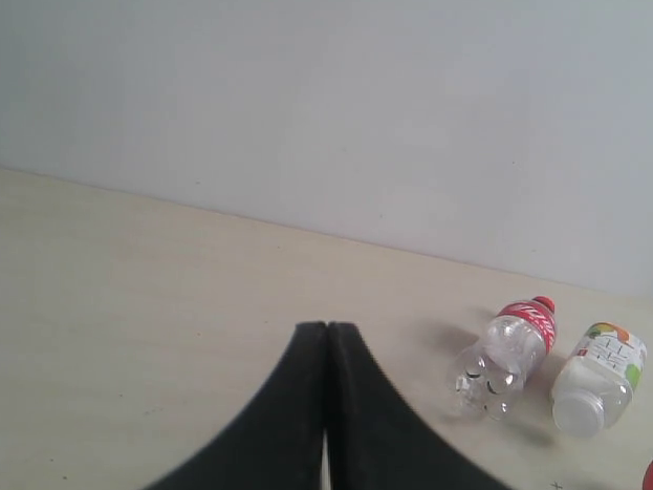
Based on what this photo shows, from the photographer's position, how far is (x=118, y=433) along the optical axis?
35.5cm

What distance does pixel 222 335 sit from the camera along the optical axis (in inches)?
18.57

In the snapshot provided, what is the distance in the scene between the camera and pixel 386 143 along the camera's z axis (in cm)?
66.9

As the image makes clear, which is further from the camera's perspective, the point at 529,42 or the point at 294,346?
the point at 529,42

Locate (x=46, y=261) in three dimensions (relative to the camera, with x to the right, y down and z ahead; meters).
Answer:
(-0.267, 0.016, 0.499)

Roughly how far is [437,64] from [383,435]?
615 mm

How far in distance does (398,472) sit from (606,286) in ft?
2.835

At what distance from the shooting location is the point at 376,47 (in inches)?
23.91

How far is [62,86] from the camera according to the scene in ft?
1.983

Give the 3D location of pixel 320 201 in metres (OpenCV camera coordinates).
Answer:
(-0.009, -0.059, 0.705)

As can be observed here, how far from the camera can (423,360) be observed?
0.522 metres

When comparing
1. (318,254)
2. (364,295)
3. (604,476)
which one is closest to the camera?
(604,476)

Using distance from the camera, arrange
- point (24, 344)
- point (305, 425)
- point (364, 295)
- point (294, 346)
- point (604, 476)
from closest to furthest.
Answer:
point (305, 425)
point (294, 346)
point (24, 344)
point (604, 476)
point (364, 295)

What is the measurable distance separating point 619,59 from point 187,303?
0.590 m

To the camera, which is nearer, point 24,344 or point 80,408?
point 80,408

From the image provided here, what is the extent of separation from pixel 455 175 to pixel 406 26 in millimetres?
208

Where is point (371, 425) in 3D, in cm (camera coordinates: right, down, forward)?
(0.7, 2.6, 7.7)

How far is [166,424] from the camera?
37.1cm

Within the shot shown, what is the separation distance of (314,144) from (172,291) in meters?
0.269

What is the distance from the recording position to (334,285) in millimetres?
604

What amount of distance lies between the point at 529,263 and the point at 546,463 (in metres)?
0.393

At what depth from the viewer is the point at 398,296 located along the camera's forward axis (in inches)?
24.56
